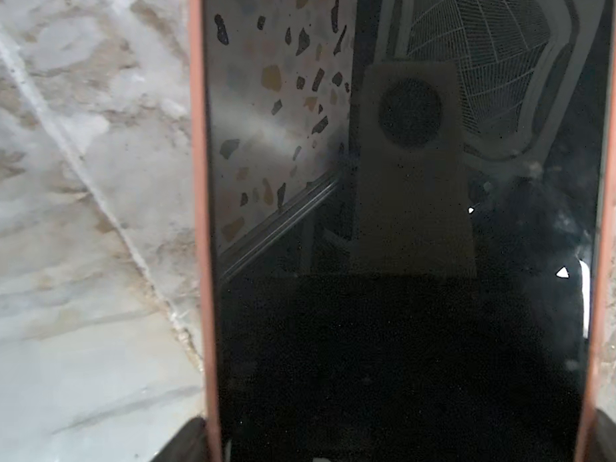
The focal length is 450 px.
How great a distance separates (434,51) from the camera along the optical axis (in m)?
0.069

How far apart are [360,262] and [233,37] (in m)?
0.041

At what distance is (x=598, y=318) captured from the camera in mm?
73

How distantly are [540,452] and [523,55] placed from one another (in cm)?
6.7

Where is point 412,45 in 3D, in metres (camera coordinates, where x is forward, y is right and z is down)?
(0.069, 0.017, -0.028)

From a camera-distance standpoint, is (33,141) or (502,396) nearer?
(502,396)

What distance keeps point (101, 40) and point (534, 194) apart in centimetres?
22.1

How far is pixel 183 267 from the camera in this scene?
22.6cm

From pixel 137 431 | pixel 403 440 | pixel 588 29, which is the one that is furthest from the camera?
pixel 137 431

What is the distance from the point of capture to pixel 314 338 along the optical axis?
0.083 metres

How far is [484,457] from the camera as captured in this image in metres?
0.082

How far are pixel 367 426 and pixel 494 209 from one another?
0.043 m

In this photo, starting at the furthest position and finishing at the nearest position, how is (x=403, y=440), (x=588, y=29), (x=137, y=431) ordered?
1. (x=137, y=431)
2. (x=403, y=440)
3. (x=588, y=29)

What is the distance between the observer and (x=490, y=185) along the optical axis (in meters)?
0.071

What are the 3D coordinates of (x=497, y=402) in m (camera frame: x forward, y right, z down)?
(0.079, 0.035, 0.029)

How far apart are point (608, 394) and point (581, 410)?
253 mm

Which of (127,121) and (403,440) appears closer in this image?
(403,440)

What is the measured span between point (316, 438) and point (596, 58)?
79mm

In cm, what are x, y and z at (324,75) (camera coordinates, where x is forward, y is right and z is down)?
(7.3, 0.3, -2.4)

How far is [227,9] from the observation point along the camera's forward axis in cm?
7.4

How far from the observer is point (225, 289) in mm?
84

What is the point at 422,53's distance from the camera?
0.069 metres
